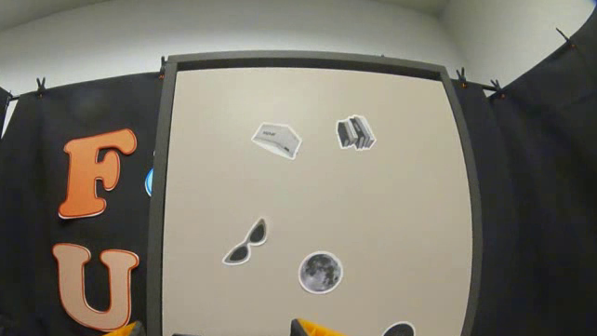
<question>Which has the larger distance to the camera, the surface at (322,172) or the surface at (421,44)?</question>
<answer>the surface at (421,44)</answer>
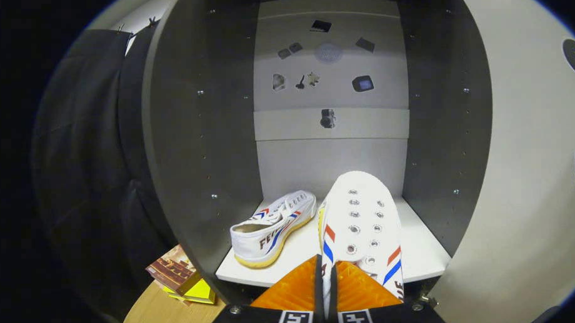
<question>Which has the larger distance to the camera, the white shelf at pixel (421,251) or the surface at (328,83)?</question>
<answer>the surface at (328,83)</answer>
